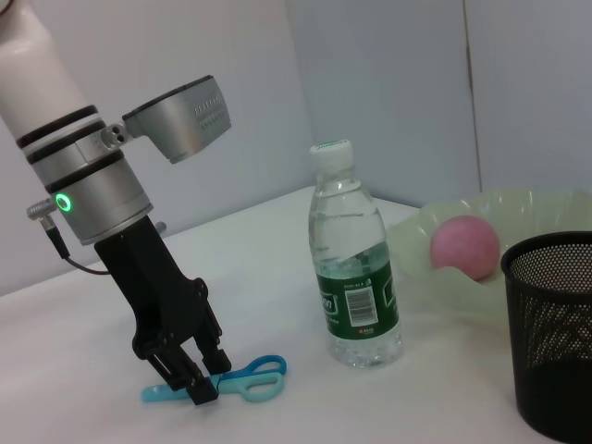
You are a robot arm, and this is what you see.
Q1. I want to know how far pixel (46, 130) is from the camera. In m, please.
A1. Around 0.353 metres

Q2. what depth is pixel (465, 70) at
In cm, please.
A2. Around 61.8 centimetres

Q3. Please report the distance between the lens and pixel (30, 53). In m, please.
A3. Around 0.345 metres

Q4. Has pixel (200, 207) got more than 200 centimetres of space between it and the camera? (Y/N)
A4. N

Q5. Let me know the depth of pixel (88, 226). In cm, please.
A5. Around 37.1 centimetres

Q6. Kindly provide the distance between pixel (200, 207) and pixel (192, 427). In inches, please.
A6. Around 20.6 inches

